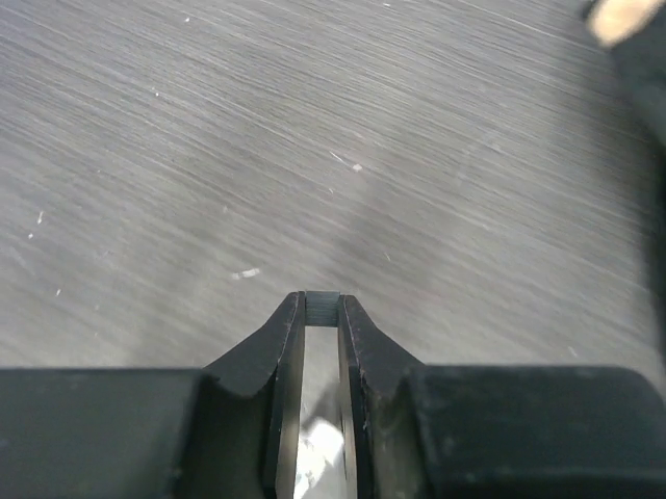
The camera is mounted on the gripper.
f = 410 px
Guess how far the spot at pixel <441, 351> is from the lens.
Approx. 0.309 metres.

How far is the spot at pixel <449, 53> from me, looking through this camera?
Approx. 0.334 metres.

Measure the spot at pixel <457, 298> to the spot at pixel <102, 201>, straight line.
Approx. 0.300 metres.

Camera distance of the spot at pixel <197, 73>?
Approx. 0.348 metres.

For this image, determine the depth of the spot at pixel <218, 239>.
Approx. 0.331 metres.

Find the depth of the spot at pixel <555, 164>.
Approx. 0.318 metres.

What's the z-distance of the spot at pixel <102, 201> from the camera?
Approx. 0.341 metres.

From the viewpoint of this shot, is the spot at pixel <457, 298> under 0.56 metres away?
Yes.

